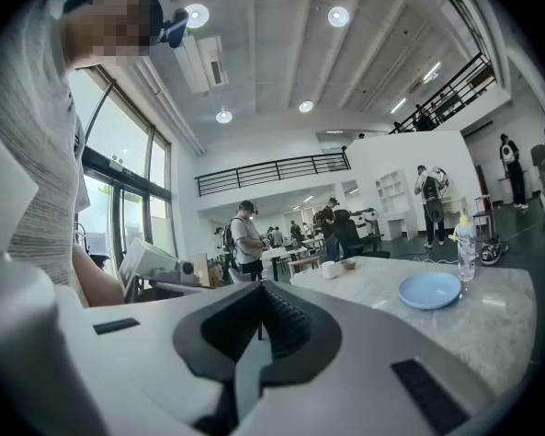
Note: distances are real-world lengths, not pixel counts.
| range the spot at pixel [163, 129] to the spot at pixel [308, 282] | 4.87 metres |
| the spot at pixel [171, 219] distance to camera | 3.29 metres |
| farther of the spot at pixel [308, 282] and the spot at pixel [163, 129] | the spot at pixel [163, 129] |
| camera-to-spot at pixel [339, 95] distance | 4.67 metres |
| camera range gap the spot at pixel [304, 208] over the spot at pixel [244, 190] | 2.43 metres |
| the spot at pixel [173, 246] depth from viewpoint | 3.20 metres |
